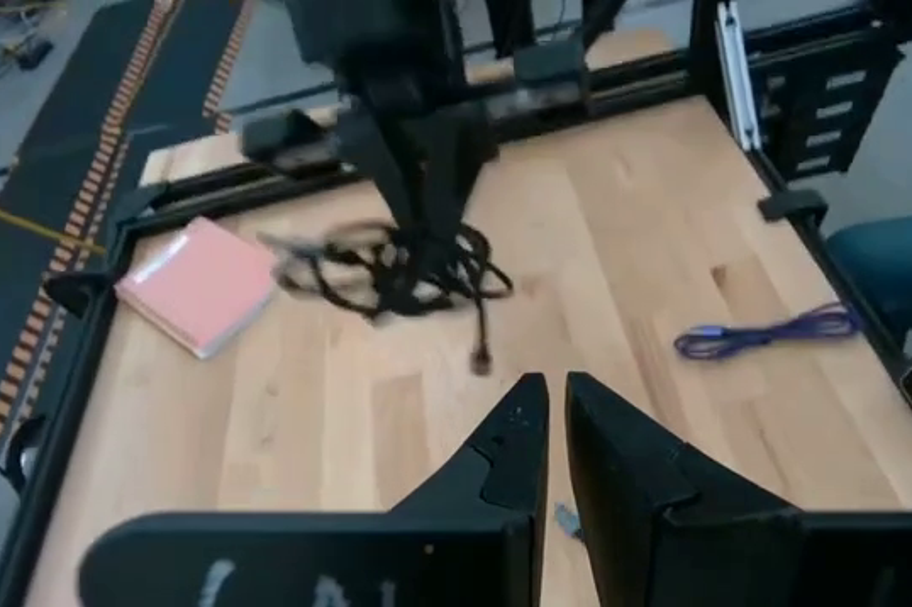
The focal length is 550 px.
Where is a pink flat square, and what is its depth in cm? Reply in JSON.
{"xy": [200, 287], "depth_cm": 60.3}
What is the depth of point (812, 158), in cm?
76.2
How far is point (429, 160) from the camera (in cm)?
27.6
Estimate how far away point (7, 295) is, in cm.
194.6
